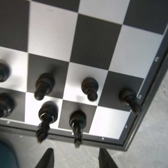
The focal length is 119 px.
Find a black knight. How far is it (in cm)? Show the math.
Pixel: (77, 123)
Opposite edges: (77, 109), (77, 147)
Apparent size = 147 − 109 = 38 px
Actual size ≈ 3.4 cm
Distance = focal length × actual size / apparent size = 119 × 3.4 / 38 = 10.6 cm
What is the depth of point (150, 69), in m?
0.11
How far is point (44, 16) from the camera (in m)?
0.09
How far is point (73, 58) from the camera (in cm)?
10.3
